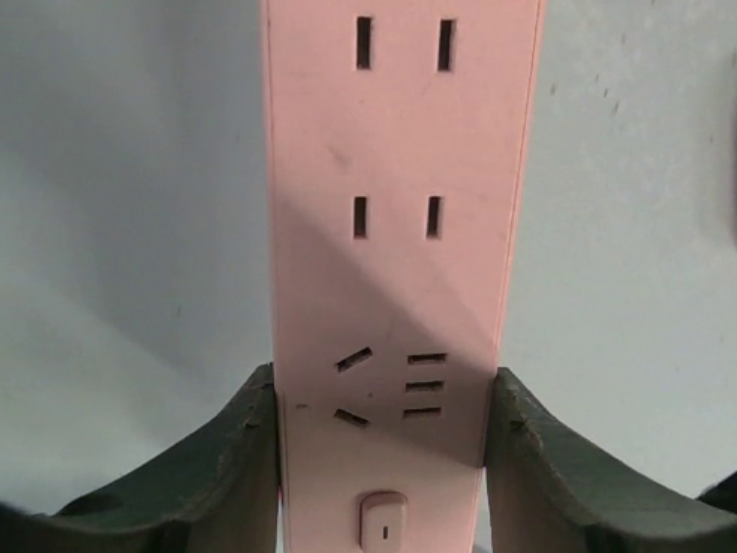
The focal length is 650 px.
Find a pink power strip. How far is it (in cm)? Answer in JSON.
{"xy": [403, 18], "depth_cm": 9.5}
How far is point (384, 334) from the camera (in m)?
0.118
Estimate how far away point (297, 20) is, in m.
0.093
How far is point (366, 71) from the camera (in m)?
0.098
